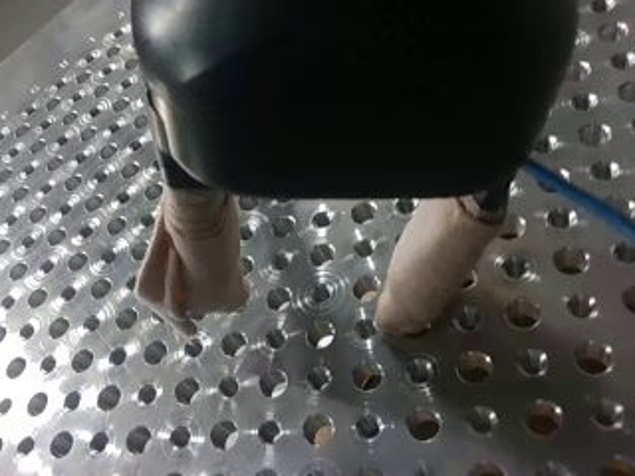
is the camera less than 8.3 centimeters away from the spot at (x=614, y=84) Nope.
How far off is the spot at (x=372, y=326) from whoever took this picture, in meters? The camera is 0.175 meters from the spot at (x=372, y=326).
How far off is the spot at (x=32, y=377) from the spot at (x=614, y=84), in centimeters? About 21.4 centimeters.
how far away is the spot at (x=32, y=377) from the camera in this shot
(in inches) 8.1 inches from the camera.
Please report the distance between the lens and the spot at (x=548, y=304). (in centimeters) Around 16.2 centimeters.
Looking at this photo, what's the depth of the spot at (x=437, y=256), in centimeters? 13.6 centimeters from the camera.
